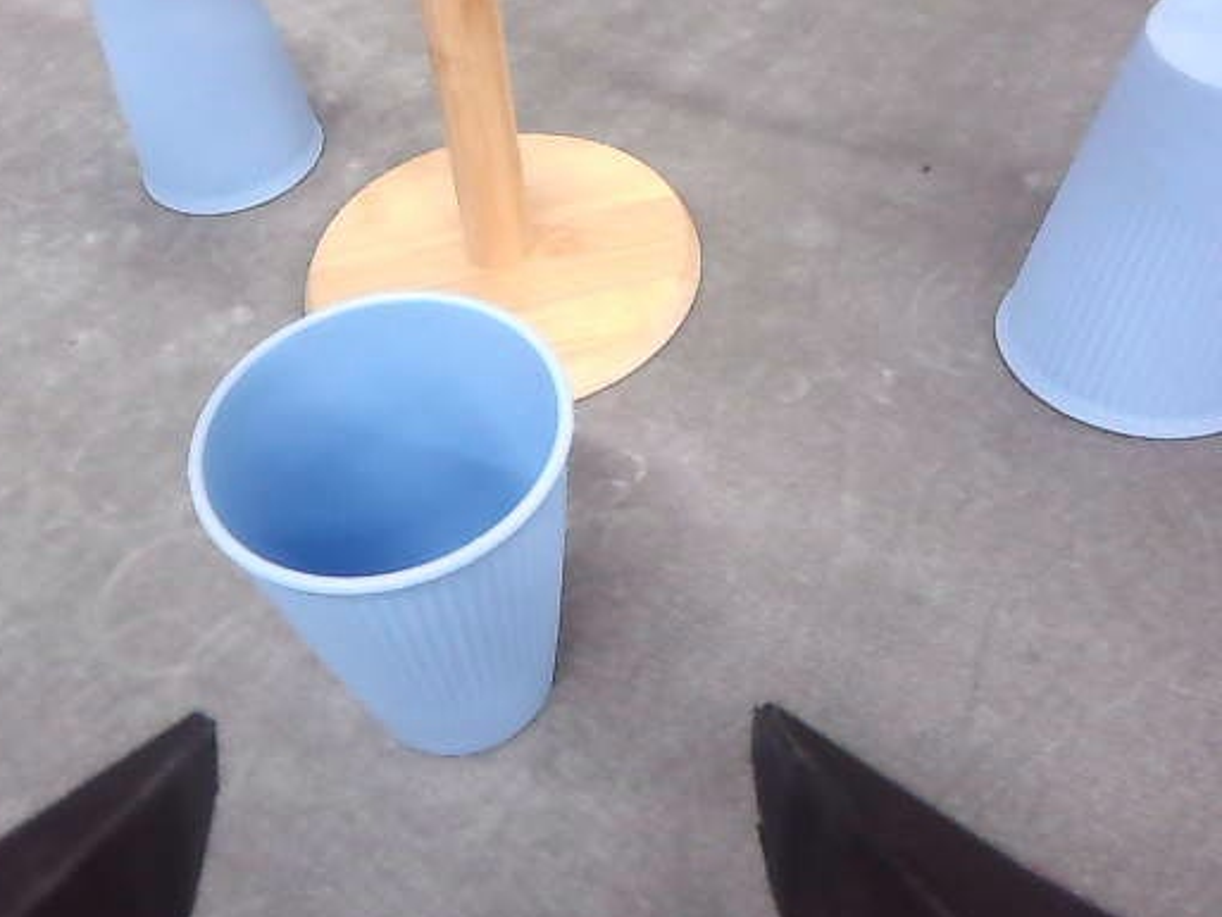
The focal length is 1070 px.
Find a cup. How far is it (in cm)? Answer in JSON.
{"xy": [377, 456], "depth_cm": 28.4}
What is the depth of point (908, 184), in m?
0.417
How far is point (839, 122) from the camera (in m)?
0.446
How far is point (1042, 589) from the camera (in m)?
0.303
